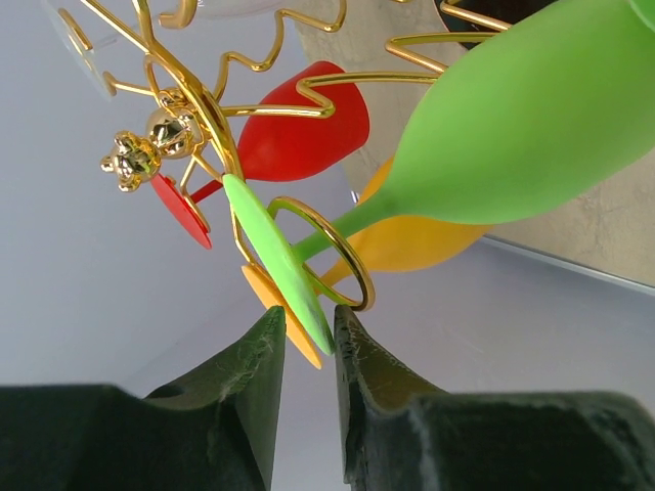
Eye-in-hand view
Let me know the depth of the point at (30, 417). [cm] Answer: 3.2
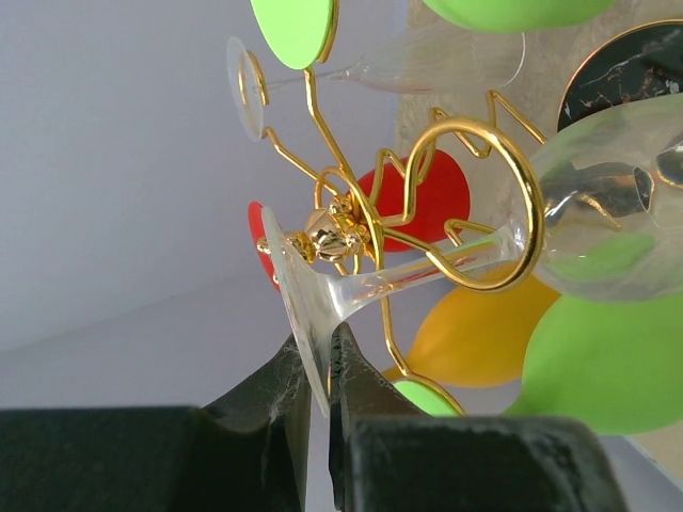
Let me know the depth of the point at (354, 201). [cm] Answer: 20.7
